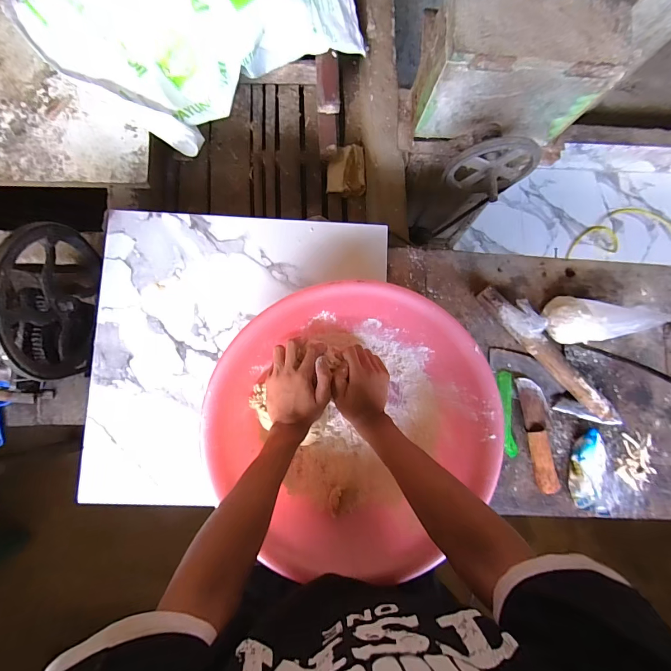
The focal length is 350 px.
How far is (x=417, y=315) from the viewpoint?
20.65 inches

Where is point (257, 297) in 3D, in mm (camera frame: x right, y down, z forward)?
(-138, -67, 618)

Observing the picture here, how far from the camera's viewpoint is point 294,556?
0.475m

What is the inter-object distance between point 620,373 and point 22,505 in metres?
2.071

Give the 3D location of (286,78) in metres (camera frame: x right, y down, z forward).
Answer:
(-0.133, -0.700, 0.951)

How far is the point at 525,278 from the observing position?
666 millimetres

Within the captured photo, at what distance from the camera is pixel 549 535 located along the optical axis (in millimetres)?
1460

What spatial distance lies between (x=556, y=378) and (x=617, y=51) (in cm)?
61.4

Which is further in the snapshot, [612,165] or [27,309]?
[612,165]

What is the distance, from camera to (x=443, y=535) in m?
0.382

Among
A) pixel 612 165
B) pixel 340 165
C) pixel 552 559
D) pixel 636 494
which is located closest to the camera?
pixel 552 559

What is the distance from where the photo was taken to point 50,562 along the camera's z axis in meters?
1.530

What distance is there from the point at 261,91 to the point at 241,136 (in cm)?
16.6

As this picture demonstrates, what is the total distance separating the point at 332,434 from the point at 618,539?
1.605 meters

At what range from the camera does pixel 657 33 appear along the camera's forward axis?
4.023ft

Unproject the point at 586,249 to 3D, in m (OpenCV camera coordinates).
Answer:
(1.122, -0.386, 1.562)

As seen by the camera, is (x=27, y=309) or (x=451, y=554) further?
(x=27, y=309)

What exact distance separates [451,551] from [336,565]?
0.594 ft

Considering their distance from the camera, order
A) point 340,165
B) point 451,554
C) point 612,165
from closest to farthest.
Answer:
point 451,554, point 340,165, point 612,165

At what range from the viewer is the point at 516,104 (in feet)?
2.462

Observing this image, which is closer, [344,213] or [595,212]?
[344,213]

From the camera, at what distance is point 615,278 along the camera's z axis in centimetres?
67.9

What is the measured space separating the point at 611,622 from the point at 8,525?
2.003 m
